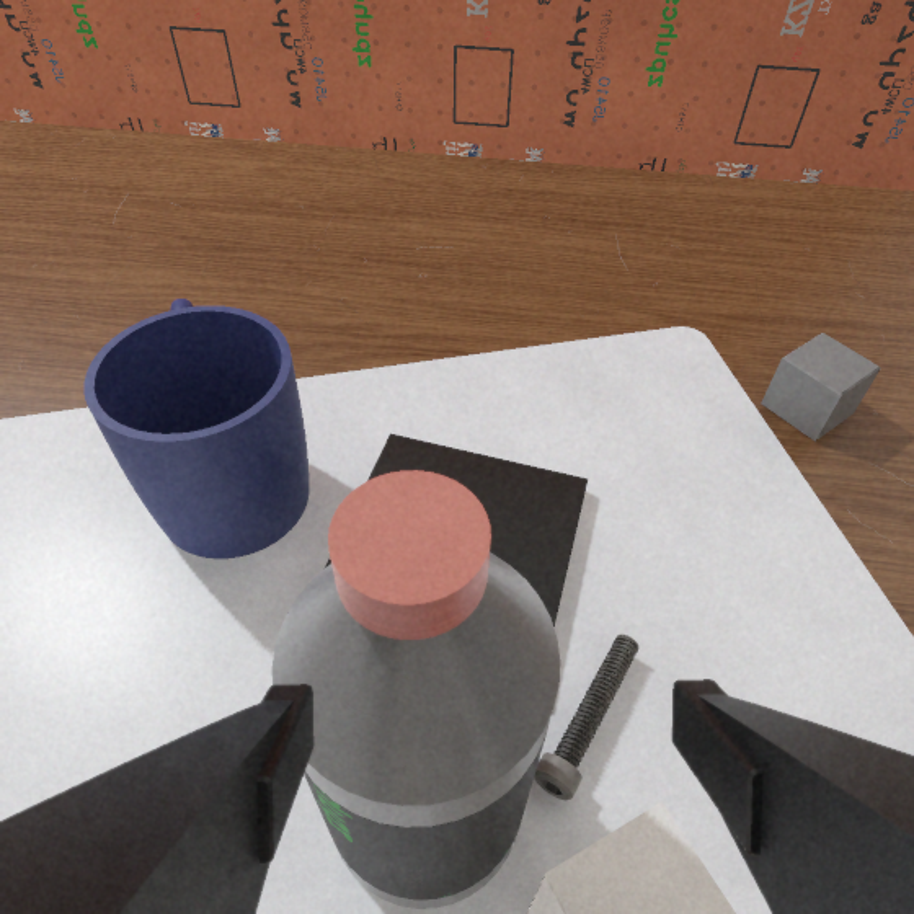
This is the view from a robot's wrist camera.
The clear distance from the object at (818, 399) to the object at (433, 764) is 22 cm.
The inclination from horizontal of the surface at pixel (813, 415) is 90 deg.
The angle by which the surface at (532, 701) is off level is 57 deg.
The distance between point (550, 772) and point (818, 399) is 23 cm.
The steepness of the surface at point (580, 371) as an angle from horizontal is 0 deg.
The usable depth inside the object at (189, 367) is 8 cm.
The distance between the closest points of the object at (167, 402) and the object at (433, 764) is 9 cm.
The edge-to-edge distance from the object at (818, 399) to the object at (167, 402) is 24 cm.
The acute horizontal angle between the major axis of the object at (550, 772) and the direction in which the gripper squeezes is 56 deg.
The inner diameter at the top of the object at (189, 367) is 7 cm.
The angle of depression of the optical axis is 49 deg.
